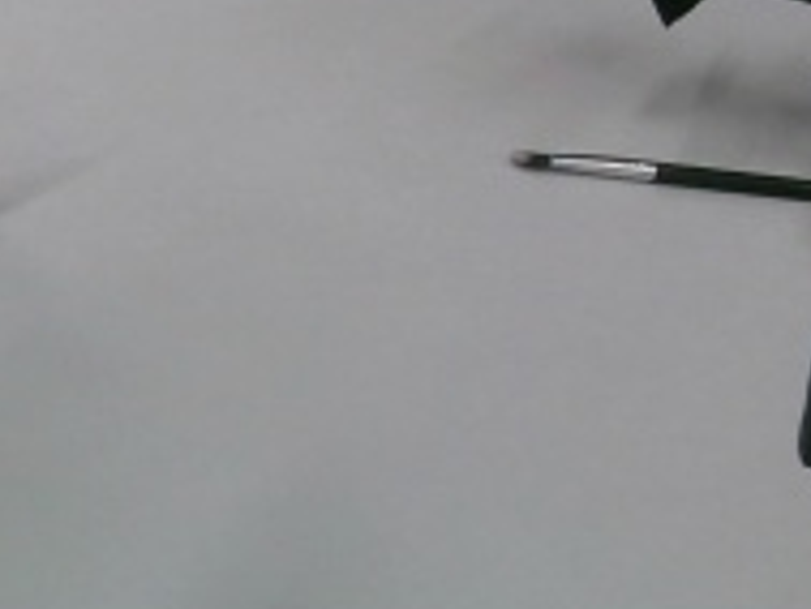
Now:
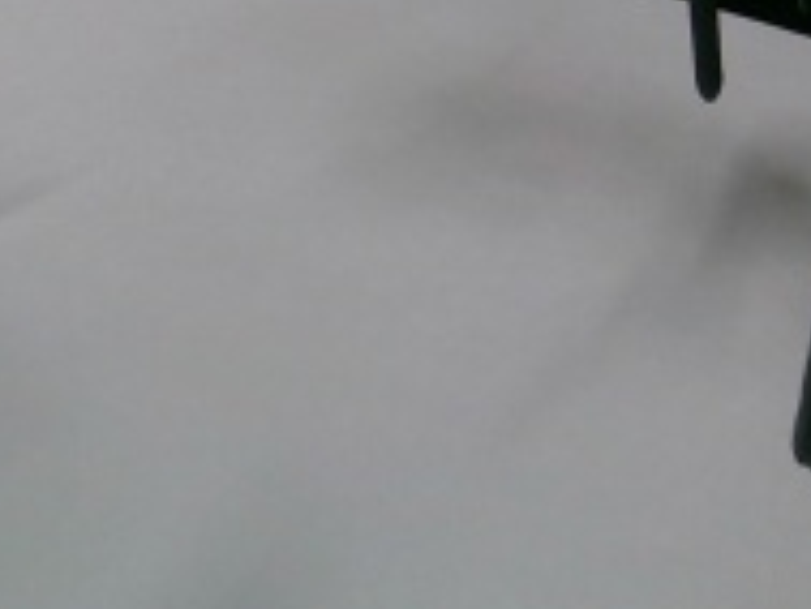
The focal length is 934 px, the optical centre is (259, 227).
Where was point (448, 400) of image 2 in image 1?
[465, 360]
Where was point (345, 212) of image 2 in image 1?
[367, 187]
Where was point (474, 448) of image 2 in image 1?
[489, 402]
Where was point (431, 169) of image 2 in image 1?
[451, 146]
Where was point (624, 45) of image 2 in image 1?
[646, 24]
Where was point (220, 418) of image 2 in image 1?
[248, 376]
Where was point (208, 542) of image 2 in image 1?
[236, 486]
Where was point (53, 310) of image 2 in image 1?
[90, 281]
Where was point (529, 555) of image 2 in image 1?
[541, 498]
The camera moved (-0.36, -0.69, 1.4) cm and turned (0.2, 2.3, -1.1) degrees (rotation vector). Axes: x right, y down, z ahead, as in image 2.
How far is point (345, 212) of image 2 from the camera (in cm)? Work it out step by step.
Same point in image 1: (367, 187)
Lens distortion: small
Corrected for the turn = (367, 187) rotated by (-0.2, -2.3, 1.1) degrees = (330, 192)
Shift in y = 192 - 212 = -20 px
Pixels from centre = 192 - 227 = -35 px
Depth = (focal length × move down - pixels from centre × move ahead) / shift = (934 × (-0.69) - (-35) × 1.4) / (-20) = (-644.46 - (-49)) / (-20) = -595.46 / (-20) = 29.8 cm
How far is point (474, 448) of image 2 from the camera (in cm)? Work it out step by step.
Same point in image 1: (489, 402)
Lens distortion: small
Corrected for the turn = (489, 402) rotated by (-0.2, -2.3, 1.1) degrees = (446, 408)
Shift in y = 408 - 448 = -40 px
Pixels from centre = 408 - 227 = 181 px
Depth = (focal length × move down - pixels from centre × move ahead) / shift = (934 × (-0.69) - 181 × 1.4) / (-40) = (-644.46 - 253.4) / (-40) = -897.86 / (-40) = 22.4 cm
